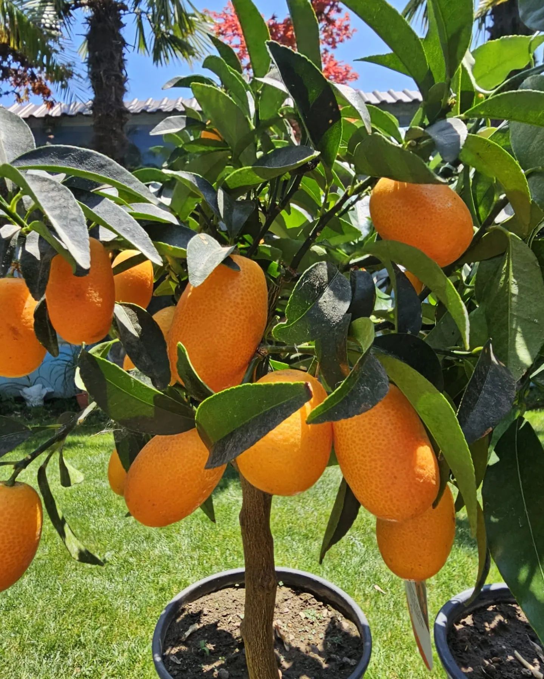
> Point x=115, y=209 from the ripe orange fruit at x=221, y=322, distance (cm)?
5.9 cm or so.
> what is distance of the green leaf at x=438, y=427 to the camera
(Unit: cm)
Approximately 27.3 cm.
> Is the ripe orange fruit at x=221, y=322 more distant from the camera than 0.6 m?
no
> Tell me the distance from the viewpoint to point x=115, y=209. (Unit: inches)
It's 10.8 in away.
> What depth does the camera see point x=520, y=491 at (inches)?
About 13.5 in from the camera.
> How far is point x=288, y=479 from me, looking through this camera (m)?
Somewhere near 0.286 m.
